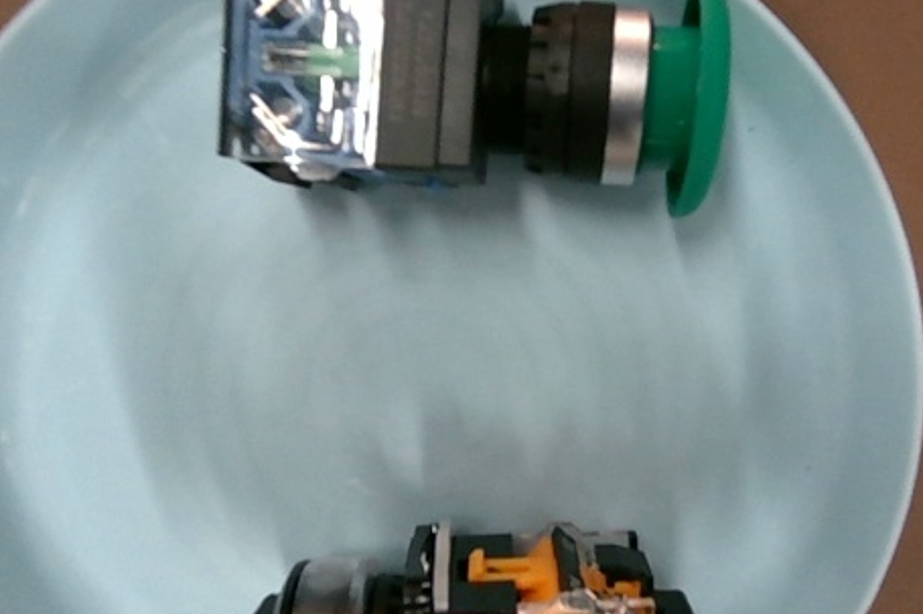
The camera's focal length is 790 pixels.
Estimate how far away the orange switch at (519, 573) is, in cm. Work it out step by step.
Actual size ≈ 1.4 cm
Opposite edges: (474, 581), (556, 567)
Size in pixels = √((556 − 474)² + (581 − 567)²) = 83 px
Depth = focal length × actual size ÷ size in pixels = 790 × 1.4 ÷ 83 = 13.3 cm
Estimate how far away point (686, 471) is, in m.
0.16
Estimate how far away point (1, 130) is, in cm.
13.6
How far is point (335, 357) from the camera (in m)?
0.15
